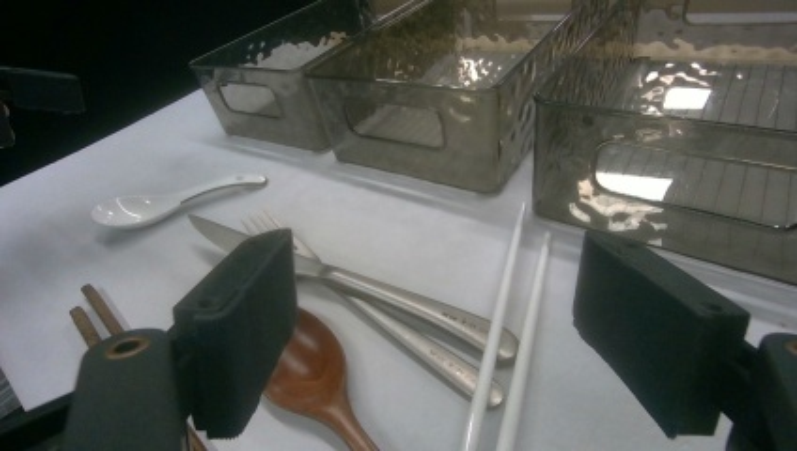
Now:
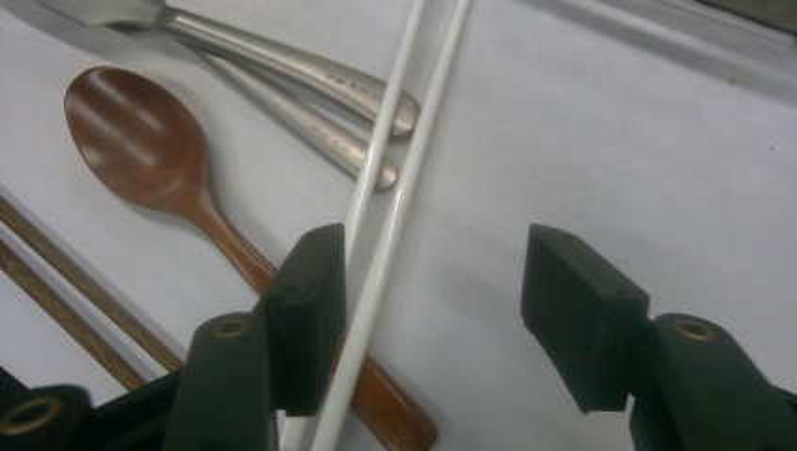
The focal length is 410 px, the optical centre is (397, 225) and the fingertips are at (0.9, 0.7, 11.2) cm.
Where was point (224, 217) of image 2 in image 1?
[356, 423]
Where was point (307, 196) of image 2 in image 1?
[424, 410]
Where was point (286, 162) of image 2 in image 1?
[407, 381]
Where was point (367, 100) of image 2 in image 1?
[474, 333]
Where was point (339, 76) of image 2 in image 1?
[452, 314]
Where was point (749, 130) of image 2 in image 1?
out of view
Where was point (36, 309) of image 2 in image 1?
out of view
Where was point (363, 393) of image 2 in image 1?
out of view
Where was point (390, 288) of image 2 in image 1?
out of view
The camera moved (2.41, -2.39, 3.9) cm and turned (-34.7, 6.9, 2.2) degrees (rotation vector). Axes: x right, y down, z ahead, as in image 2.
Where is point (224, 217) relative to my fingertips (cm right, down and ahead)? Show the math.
Same point in image 1: (356, 423)
Lens distortion: small
Corrected for the turn = (356, 423) rotated by (34.7, -6.9, -2.2) degrees = (312, 164)
Disparity in x = 312 − 224 = 88 px
Pixels from centre = 312 − 397 = -85 px
Depth = (focal length × move right − pixels from centre × move ahead) / disparity = (410 × 2.41 − (-85) × 3.9) / 88 = (988.1 − (-331.5)) / 88 = 1319.6 / 88 = 15.0 cm
Right of the camera = (x − centre x) × depth / focal length = (224 − 397) × 15.0 / 410 = -6.3 cm
Down from the camera = (y − centre y) × depth / focal length = (217 − 225) × 15.0 / 410 = -0.3 cm
From the fingertips = (right, down, depth) − fingertips = (-6.3, -0.3, 15.0) − (0.9, 0.7, 11.2) = (-7.2, -1.0, 3.8) cm
Would the fingertips close on that exact spot? no
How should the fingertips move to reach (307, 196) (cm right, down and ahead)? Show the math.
Same point in image 1: (424, 410)
Lens distortion: small
Corrected for the turn = (424, 410) rotated by (34.7, -6.9, -2.2) degrees = (375, 149)
Disparity in x = 375 − 307 = 68 px
Pixels from centre = 375 − 397 = -22 px
Depth = (focal length × move right − pixels from centre × move ahead) / disparity = (410 × 2.41 − (-22) × 3.9) / 68 = (988.1 − (-85.8)) / 68 = 1073.9 / 68 = 15.8 cm
Right of the camera = (x − centre x) × depth / focal length = (307 − 397) × 15.8 / 410 = -3.5 cm
Down from the camera = (y − centre y) × depth / focal length = (196 − 225) × 15.8 / 410 = -1.1 cm
From the fingertips = (right, down, depth) − fingertips = (-3.5, -1.1, 15.8) − (0.9, 0.7, 11.2) = (-4.4, -1.8, 4.6) cm
Would the fingertips close on that exact spot? no
